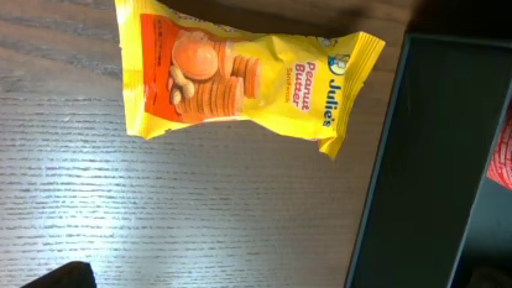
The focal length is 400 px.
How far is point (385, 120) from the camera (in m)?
0.24
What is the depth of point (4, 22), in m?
0.18
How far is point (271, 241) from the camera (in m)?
0.25
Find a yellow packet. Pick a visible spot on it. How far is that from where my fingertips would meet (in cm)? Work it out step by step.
Where the fingertips would meet: at (272, 284), depth: about 9.5 cm
Yellow packet: at (209, 73), depth: about 17.8 cm
Forward = object depth - fingertip depth = 17.8 - 9.5 = 8.3 cm
Right of the fingertips: about -2.9 cm
Down from the fingertips: about -6.4 cm
Distance = sqrt(forward^2 + right^2 + down^2) = sqrt(8.3^2 + (-2.9)^2 + (-6.4)^2) = 10.9 cm
